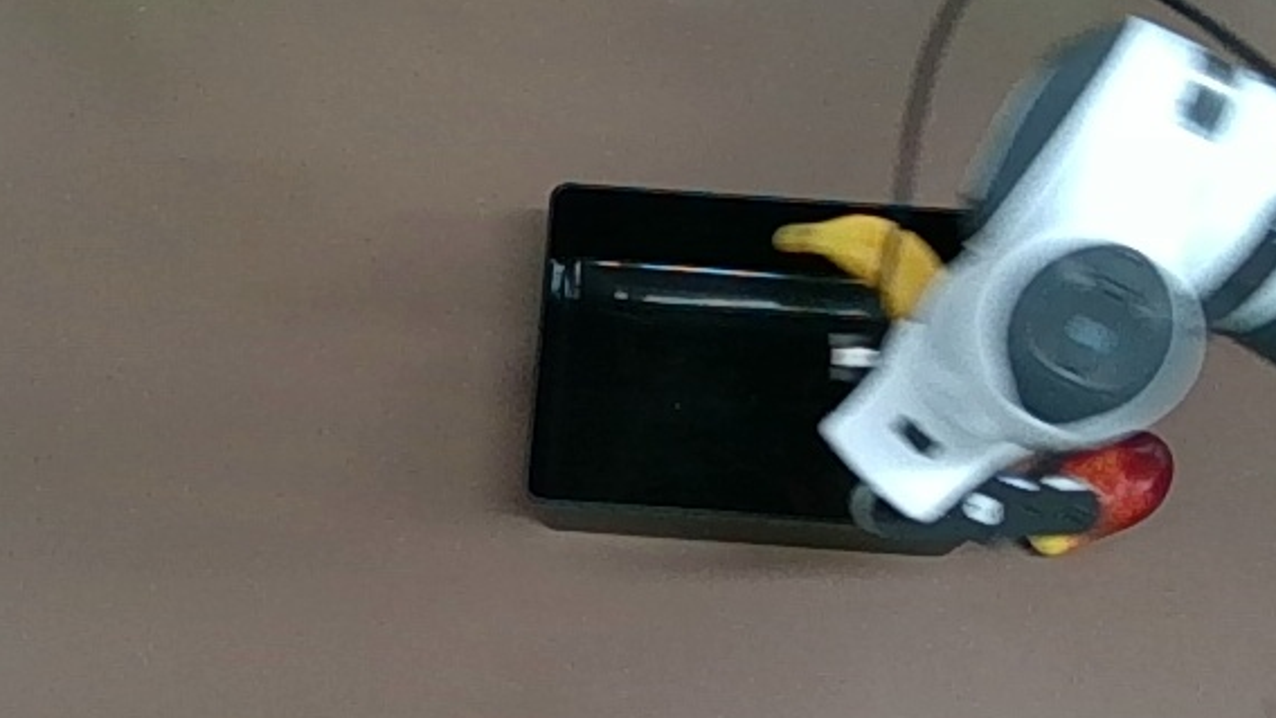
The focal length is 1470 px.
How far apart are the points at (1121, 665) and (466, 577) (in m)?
0.48
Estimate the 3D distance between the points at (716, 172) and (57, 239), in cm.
52.9
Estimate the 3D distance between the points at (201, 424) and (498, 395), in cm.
22.7
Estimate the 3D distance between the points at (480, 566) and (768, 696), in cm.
22.9
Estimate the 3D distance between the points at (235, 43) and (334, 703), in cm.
55.9
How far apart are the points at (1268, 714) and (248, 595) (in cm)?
73.8
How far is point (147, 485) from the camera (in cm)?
110.3
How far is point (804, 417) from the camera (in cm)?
111.6
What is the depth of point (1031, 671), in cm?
105.5
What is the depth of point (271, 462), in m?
1.11
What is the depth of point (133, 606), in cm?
107.1
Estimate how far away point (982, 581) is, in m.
1.08
